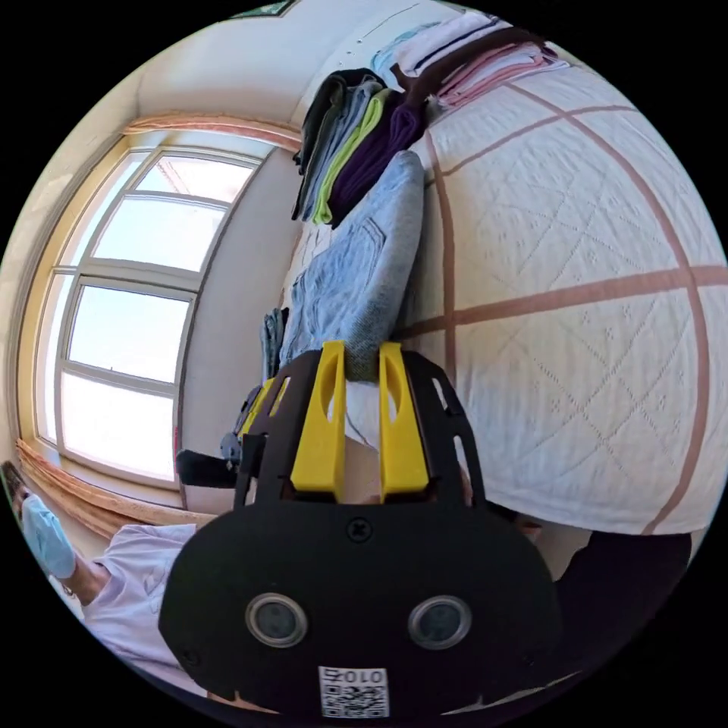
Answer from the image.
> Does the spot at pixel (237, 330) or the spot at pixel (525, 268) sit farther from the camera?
the spot at pixel (237, 330)
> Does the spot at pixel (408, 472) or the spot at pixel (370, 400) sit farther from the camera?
the spot at pixel (370, 400)
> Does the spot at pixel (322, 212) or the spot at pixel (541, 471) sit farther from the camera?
the spot at pixel (322, 212)
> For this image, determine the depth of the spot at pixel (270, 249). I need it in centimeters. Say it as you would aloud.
one hundred twenty-one centimetres
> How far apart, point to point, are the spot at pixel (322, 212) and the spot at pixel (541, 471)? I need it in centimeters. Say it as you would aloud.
sixty-six centimetres
